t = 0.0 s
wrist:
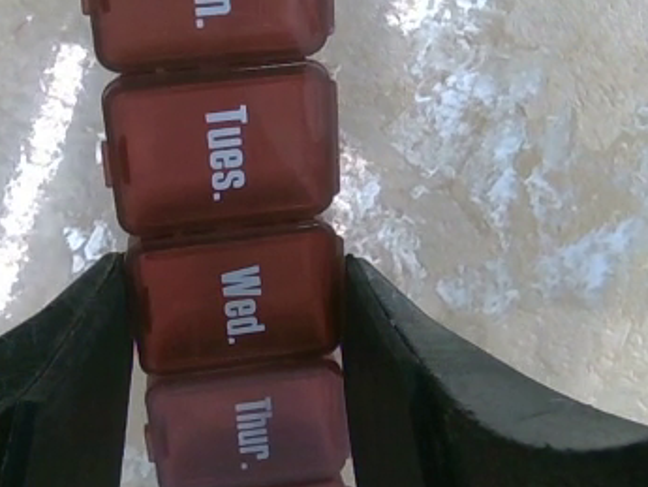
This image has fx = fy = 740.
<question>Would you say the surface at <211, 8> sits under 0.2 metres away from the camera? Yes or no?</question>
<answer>yes</answer>
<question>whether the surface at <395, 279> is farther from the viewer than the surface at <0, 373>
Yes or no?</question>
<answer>yes</answer>
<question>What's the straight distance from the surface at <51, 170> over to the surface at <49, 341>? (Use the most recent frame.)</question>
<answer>approx. 0.106 metres</answer>
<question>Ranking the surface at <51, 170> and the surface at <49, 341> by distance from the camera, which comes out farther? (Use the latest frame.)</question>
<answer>the surface at <51, 170></answer>
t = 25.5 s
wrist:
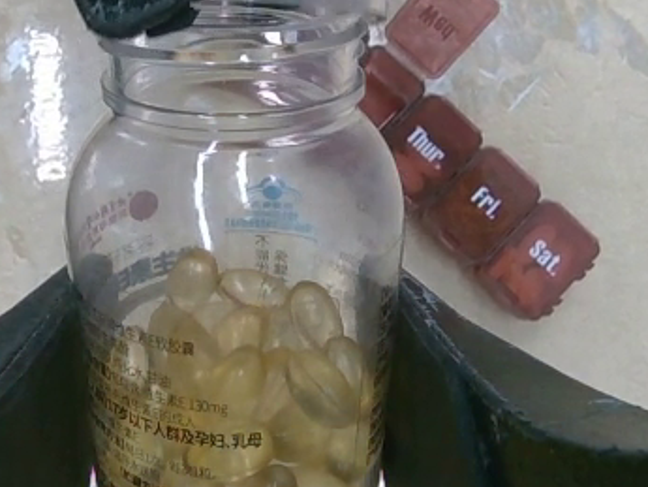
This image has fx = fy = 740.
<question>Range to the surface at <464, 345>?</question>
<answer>approx. 0.101 metres</answer>
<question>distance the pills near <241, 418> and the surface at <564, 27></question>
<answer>approx. 0.264 metres</answer>
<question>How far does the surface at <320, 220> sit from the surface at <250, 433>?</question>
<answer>approx. 0.031 metres</answer>
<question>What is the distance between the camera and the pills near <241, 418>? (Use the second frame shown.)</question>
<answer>approx. 0.101 metres</answer>
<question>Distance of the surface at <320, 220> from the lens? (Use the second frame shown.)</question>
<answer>approx. 0.095 metres</answer>
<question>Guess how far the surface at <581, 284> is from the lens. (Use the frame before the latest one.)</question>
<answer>approx. 0.209 metres</answer>
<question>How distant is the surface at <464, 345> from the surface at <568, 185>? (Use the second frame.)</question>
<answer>approx. 0.220 metres</answer>
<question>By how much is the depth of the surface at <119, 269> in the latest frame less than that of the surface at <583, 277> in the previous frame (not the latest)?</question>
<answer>0.111 metres</answer>
